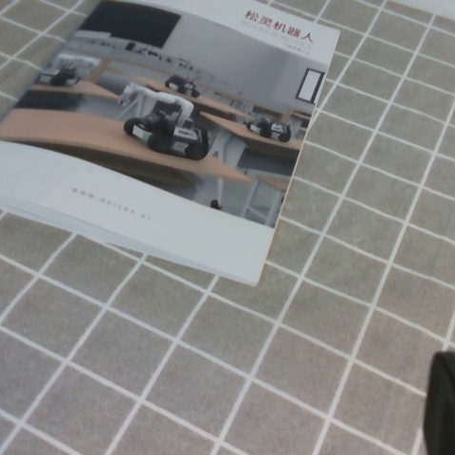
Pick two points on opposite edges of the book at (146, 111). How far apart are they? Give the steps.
Physical span ≈ 20.9 cm
Edges: (38, 76), (296, 160)
Span in pixels = sqrt((296 - 38)^2 + (160 - 76)^2) = 271 px
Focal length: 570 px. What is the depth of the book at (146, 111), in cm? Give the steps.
Depth = focal length * physical span / span in pixels = 570 * 20.9 / 271 = 44.0 cm
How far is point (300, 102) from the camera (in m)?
0.465
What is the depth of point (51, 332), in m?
0.333
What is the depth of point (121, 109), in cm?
42.8
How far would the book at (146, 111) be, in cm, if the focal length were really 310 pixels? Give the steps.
Depth = focal length * physical span / span in pixels = 310 * 20.9 / 271 = 23.9 cm
